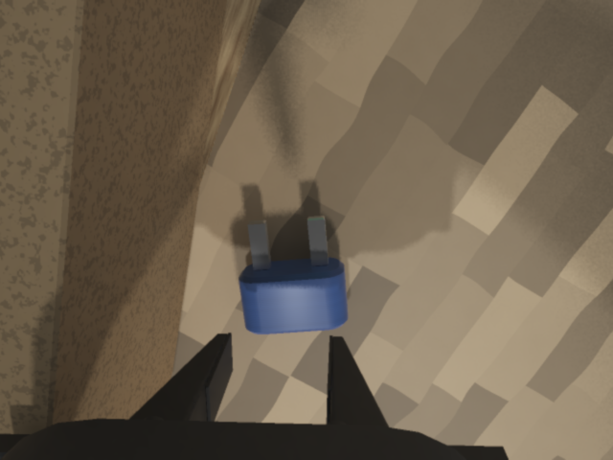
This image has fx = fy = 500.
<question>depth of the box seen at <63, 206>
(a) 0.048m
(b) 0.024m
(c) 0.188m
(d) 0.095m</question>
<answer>d</answer>
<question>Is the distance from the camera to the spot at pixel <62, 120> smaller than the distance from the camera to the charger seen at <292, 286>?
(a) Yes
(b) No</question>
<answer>a</answer>
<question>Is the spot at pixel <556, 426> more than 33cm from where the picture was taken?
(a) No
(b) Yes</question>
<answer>a</answer>
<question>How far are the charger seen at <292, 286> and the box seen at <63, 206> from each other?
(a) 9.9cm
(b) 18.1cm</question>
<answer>a</answer>
